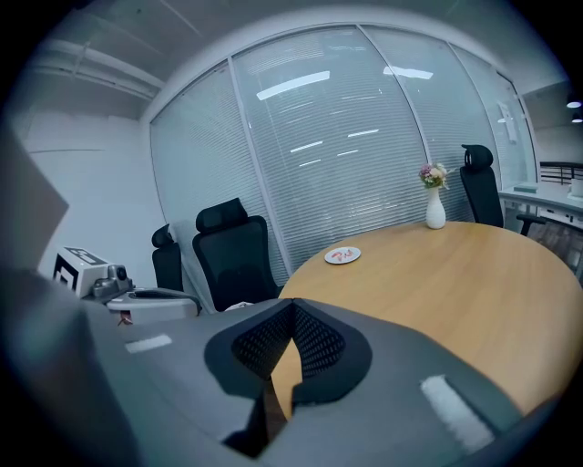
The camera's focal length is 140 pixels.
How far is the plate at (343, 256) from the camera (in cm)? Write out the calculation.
Real size ≈ 15.0 cm
Edges: (324, 255), (359, 255)
Size in pixels = 359 − 324 = 35 px
Depth = focal length × real size ÷ size in pixels = 140 × 15.0 ÷ 35 = 60.0 cm
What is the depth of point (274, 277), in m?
0.995
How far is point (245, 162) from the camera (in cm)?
82.2
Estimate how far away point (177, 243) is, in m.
0.903
